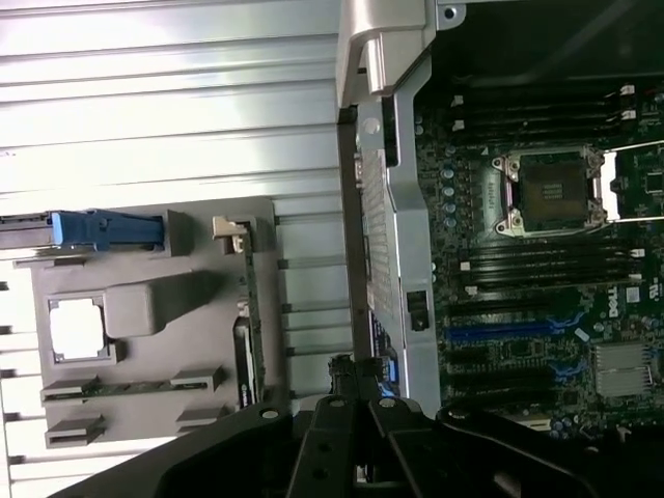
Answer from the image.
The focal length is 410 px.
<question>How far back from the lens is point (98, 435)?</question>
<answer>Its depth is about 35.3 cm.</answer>
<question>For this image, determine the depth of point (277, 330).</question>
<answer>Around 36.5 cm.</answer>
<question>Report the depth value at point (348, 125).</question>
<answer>Estimated at 34.6 cm.</answer>
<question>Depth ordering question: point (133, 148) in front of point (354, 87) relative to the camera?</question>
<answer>no</answer>
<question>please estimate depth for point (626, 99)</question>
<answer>33.3 cm.</answer>
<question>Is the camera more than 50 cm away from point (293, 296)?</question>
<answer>no</answer>
